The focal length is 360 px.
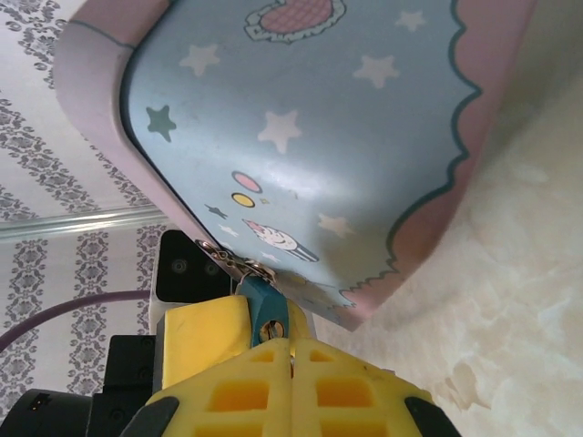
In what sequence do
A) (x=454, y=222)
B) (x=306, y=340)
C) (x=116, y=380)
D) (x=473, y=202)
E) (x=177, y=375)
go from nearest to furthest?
(x=306, y=340)
(x=177, y=375)
(x=116, y=380)
(x=473, y=202)
(x=454, y=222)

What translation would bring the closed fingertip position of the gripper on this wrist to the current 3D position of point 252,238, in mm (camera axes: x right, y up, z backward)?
(-11, 31, -4)

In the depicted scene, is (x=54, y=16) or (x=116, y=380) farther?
(x=54, y=16)

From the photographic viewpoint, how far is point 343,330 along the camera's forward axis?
51.0 cm

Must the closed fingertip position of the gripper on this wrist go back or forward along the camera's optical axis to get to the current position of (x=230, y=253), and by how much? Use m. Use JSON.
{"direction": "forward", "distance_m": 0.028}

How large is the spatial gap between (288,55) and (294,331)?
0.086m

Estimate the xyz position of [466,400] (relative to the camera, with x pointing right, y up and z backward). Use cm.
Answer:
(11.0, -11.2, -22.2)

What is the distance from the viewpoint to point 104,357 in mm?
740

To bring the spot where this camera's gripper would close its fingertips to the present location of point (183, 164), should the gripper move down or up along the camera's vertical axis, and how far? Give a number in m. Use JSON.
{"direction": "up", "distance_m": 0.047}

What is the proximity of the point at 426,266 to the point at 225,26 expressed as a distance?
0.745ft

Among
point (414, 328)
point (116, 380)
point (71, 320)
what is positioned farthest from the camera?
point (71, 320)

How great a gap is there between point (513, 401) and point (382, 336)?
179mm

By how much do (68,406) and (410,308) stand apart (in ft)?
0.789

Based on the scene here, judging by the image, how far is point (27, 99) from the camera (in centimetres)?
53.1

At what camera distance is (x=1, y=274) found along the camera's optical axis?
791 mm

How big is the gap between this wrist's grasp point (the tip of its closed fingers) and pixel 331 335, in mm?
528

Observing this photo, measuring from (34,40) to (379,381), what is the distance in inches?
22.84

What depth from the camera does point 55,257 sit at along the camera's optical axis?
817 mm

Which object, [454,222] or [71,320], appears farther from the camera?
[71,320]

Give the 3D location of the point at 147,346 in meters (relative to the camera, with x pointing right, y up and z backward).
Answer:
(-0.069, -0.059, -0.169)

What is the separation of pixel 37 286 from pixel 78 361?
200mm

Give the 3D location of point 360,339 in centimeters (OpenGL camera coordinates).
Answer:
(8.3, -14.1, -43.3)

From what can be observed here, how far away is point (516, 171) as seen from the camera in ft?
0.524

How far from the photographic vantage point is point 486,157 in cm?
17.8

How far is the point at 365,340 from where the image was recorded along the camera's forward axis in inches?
16.26

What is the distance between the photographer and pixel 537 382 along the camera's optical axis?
16.4cm

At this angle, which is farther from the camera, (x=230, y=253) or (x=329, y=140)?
(x=230, y=253)
